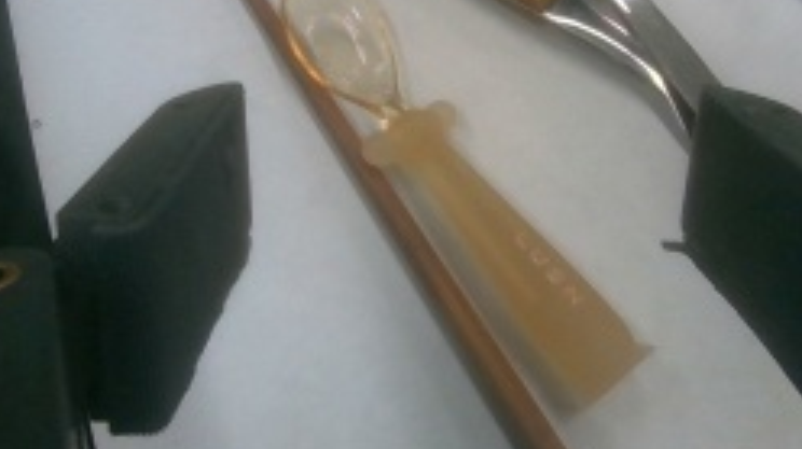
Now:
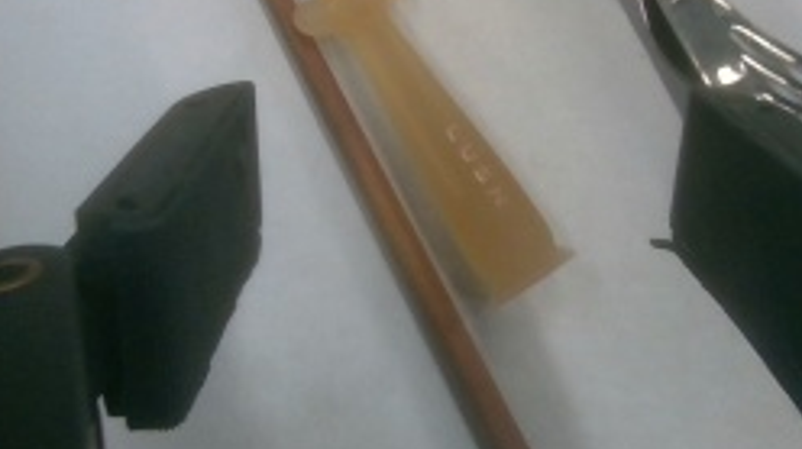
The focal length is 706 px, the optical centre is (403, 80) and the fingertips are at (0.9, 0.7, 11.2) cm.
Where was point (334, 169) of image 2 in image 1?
[410, 291]
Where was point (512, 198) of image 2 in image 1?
[586, 297]
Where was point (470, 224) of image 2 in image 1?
[548, 329]
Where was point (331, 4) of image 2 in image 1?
[394, 135]
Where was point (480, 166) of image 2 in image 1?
[551, 268]
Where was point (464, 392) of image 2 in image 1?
out of view
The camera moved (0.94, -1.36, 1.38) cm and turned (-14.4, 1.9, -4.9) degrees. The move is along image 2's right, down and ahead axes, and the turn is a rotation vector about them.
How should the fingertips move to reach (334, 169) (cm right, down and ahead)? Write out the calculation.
Same point in image 1: (410, 291)
Lens distortion: small
With the camera's turn undone = (410, 291) rotated by (14.4, -1.9, 4.9) degrees = (377, 107)
Shift in y = 107 - 169 = -62 px
Pixels from centre = 107 - 80 = 27 px
Depth = (focal length · move down - pixels from centre · move ahead) / shift = (706 · (-1.36) - 27 · 1.38) / (-62) = (-960.16 - 37.26) / (-62) = -997.42 / (-62) = 16.1 cm
Right of the camera = (x - centre x) · depth / focal length = (334 - 403) · 16.1 / 706 = -1.6 cm
Down from the camera = (y - centre y) · depth / focal length = (169 - 80) · 16.1 / 706 = 2.0 cm
From the fingertips = (right, down, depth) - fingertips = (-1.6, 2.0, 16.1) - (0.9, 0.7, 11.2) = (-2.5, 1.3, 4.9) cm
Between the fingers? no
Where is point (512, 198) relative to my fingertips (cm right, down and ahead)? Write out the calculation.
Same point in image 1: (586, 297)
Lens distortion: small
With the camera's turn undone = (586, 297) rotated by (14.4, -1.9, 4.9) degrees = (543, 125)
Shift in y = 125 - 198 = -73 px
Pixels from centre = 125 - 80 = 45 px
Depth = (focal length · move down - pixels from centre · move ahead) / shift = (706 · (-1.36) - 45 · 1.38) / (-73) = (-960.16 - 62.1) / (-73) = -1022.26 / (-73) = 14.0 cm
Right of the camera = (x - centre x) · depth / focal length = (512 - 403) · 14.0 / 706 = 2.2 cm
Down from the camera = (y - centre y) · depth / focal length = (198 - 80) · 14.0 / 706 = 2.3 cm
From the fingertips = (right, down, depth) - fingertips = (2.2, 2.3, 14.0) - (0.9, 0.7, 11.2) = (1.3, 1.6, 2.8) cm
Between the fingers? no
